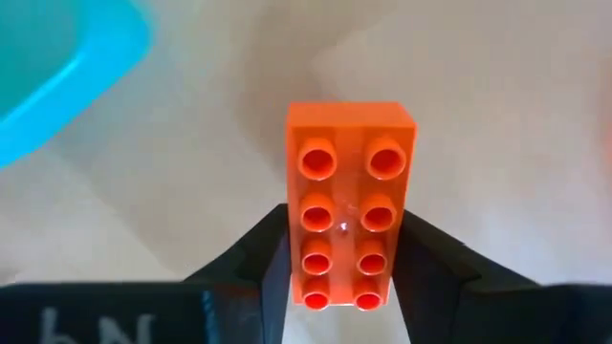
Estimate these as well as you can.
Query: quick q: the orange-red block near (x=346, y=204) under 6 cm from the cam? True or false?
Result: false
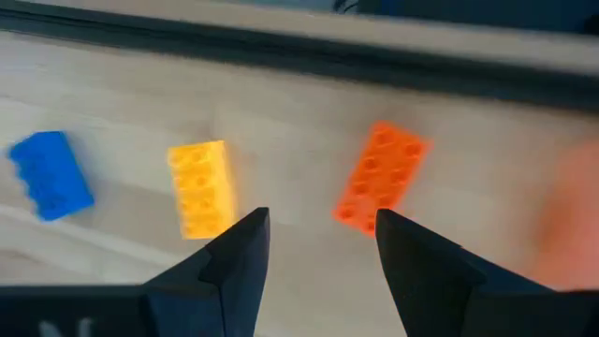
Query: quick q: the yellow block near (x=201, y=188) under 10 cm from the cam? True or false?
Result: false
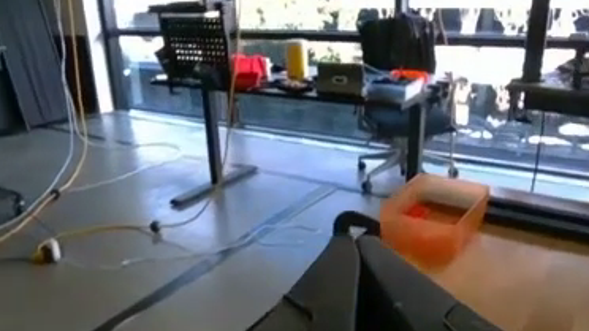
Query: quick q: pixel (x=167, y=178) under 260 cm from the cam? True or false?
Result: false
